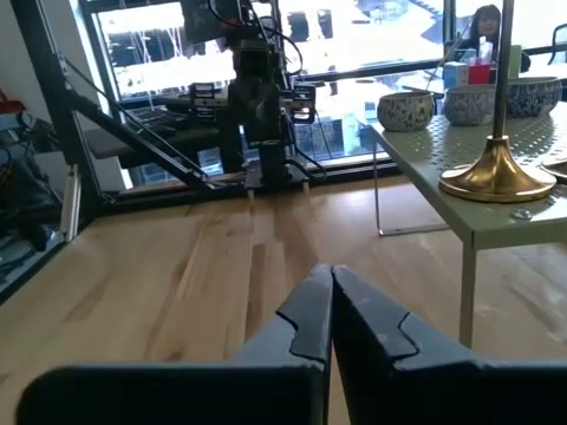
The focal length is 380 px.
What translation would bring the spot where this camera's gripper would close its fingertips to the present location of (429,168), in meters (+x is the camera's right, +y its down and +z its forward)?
(0.096, -0.053, 0.179)

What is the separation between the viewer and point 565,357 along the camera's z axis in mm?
288

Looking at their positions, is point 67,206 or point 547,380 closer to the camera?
point 547,380

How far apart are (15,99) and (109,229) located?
3506 millimetres

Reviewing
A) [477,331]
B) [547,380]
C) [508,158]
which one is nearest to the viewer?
[547,380]

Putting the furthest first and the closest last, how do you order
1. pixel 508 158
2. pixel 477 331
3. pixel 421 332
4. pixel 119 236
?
pixel 119 236 > pixel 477 331 > pixel 508 158 > pixel 421 332

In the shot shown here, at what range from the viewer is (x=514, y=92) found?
0.39m

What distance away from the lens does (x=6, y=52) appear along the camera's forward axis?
10.676ft

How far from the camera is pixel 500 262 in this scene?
421mm

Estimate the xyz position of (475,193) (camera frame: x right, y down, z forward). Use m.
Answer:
(0.112, -0.011, 0.217)

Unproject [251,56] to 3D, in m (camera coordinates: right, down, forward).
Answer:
(-0.048, -0.234, 0.574)

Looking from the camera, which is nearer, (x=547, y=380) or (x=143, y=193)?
(x=547, y=380)

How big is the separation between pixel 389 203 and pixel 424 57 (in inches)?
130.40

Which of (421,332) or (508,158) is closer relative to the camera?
(421,332)

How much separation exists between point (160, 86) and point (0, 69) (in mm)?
1276

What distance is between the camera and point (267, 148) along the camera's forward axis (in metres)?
0.74

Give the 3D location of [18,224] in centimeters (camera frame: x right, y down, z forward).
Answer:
(-53.1, 2.5, 78.3)

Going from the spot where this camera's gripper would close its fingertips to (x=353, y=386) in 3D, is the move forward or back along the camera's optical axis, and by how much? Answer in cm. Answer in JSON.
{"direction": "back", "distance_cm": 3.0}

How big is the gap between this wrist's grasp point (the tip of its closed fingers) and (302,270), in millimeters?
363

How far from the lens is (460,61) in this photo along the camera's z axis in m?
2.21

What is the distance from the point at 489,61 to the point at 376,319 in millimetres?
2511

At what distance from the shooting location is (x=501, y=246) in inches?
7.36

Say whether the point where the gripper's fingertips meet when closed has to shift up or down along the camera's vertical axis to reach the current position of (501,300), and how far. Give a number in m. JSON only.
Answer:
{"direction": "down", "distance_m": 0.067}

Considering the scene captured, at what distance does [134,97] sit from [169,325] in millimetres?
3684

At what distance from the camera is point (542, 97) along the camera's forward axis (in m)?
0.39

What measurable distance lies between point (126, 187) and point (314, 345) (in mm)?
890

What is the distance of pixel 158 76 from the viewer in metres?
3.56
